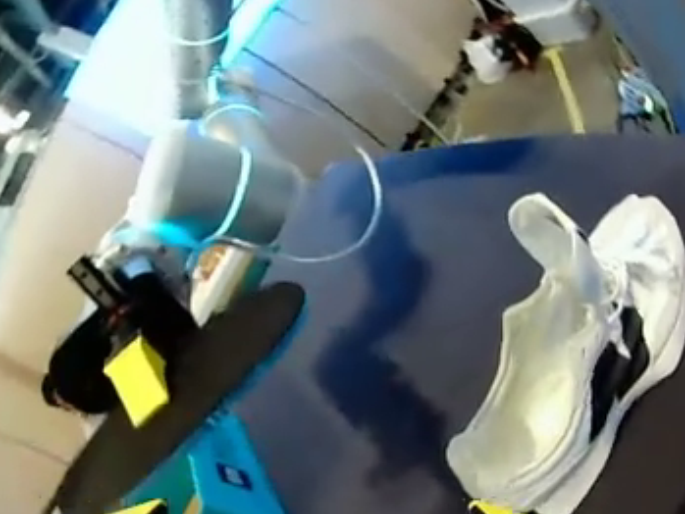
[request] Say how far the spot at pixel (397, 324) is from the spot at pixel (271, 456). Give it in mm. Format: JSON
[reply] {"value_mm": 308}
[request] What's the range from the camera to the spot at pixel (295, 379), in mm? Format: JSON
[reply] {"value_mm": 694}
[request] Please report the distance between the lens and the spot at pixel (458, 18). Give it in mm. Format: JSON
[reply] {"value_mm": 2498}
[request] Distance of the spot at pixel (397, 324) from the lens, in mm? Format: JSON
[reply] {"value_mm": 560}
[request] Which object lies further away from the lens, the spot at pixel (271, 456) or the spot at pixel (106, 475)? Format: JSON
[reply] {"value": "spot at pixel (271, 456)"}
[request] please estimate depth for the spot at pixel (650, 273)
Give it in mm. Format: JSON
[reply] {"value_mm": 245}
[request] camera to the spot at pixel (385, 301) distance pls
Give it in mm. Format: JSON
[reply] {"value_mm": 614}
